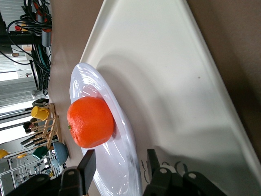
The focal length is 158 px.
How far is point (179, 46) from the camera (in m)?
0.115
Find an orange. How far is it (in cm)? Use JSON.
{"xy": [89, 121], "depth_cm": 20.4}
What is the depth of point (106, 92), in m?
0.159
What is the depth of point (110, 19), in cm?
18.4
